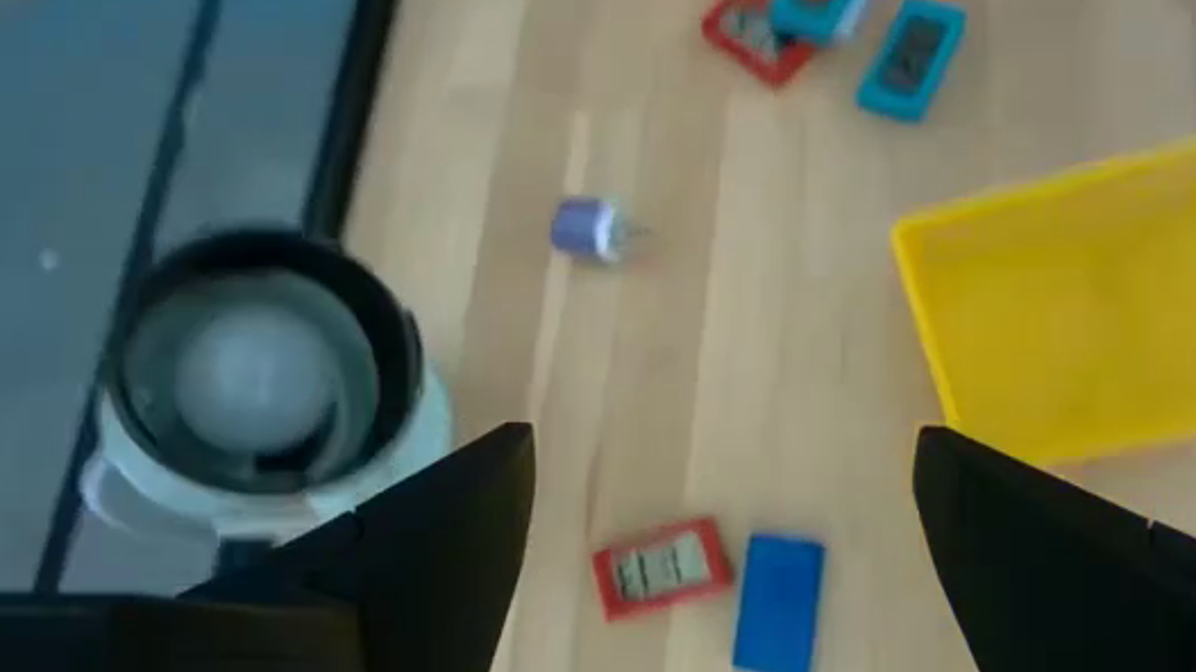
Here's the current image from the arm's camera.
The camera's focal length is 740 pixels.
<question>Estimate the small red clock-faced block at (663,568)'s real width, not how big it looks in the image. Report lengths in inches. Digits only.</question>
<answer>1.3</answer>
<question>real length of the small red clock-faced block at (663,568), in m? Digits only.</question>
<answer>0.063</answer>
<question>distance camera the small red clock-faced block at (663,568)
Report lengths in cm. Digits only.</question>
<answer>35.3</answer>
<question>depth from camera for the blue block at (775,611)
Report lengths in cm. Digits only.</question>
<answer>33.1</answer>
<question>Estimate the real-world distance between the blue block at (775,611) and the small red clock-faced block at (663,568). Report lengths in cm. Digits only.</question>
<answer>5.6</answer>
